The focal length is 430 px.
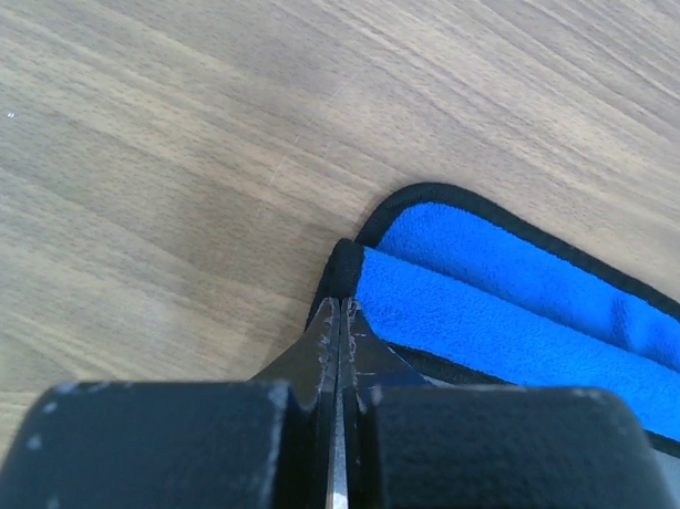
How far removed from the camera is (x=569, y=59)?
0.648 ft

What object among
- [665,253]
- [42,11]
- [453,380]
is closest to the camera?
[42,11]

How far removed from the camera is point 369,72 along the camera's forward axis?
176mm

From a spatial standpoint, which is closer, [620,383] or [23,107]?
[23,107]

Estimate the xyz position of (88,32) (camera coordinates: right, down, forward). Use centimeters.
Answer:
(-8.9, -7.9, 15.3)

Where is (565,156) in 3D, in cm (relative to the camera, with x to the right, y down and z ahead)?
(10.5, -4.6, 20.0)

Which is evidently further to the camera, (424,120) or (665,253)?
(665,253)

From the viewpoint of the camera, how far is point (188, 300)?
0.165m

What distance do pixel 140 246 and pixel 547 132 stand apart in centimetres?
18.1

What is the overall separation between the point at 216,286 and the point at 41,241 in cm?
6.2

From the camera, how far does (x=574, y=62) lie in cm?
19.8

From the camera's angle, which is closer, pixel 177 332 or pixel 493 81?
pixel 177 332

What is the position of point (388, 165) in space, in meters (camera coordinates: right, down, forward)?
(0.020, -0.038, 0.180)

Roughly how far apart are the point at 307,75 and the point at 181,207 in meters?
0.071

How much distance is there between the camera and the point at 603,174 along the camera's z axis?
20.5cm

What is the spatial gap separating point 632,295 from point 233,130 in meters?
0.202

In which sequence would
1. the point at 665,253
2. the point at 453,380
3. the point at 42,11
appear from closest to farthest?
the point at 42,11 < the point at 453,380 < the point at 665,253

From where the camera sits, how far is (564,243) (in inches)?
7.88

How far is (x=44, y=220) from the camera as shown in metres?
0.153

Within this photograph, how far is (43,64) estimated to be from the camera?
15.0 centimetres

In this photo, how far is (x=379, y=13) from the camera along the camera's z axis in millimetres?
176

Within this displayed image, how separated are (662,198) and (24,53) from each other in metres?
0.282

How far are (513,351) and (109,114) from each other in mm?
188
